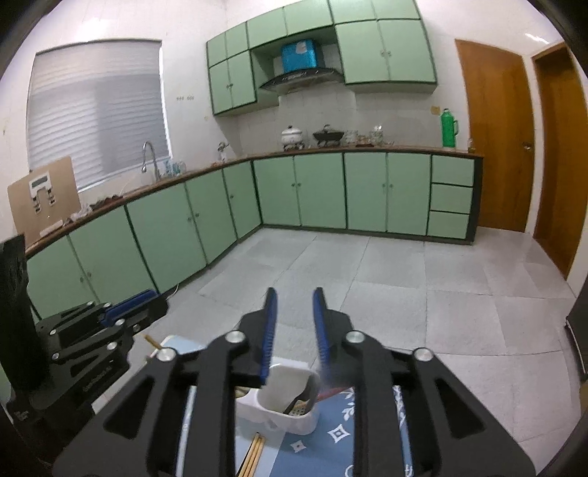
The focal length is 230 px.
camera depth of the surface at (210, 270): 5.8 feet
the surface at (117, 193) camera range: 4.6 feet
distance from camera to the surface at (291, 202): 7.2 feet
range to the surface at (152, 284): 4.3 feet
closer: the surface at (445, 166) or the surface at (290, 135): the surface at (445, 166)
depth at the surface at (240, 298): 4.6 feet
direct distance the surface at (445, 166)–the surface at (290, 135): 4.8 feet
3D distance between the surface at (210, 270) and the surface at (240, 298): 1.7 feet
